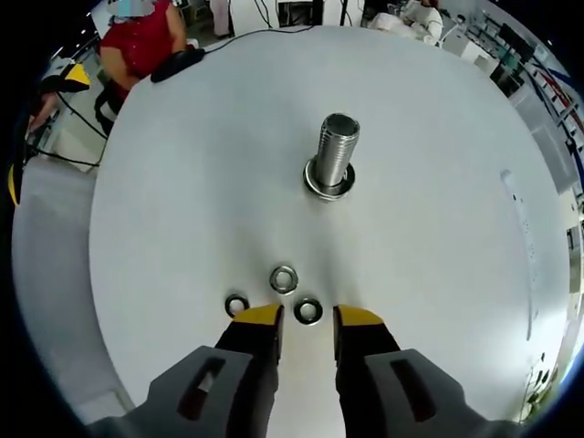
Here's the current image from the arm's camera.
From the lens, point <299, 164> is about 0.154 m away.
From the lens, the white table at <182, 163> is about 0.157 m away.
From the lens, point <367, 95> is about 0.180 m away.
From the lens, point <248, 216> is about 0.143 m away.
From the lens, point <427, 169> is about 0.154 m away.
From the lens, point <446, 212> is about 0.142 m away.
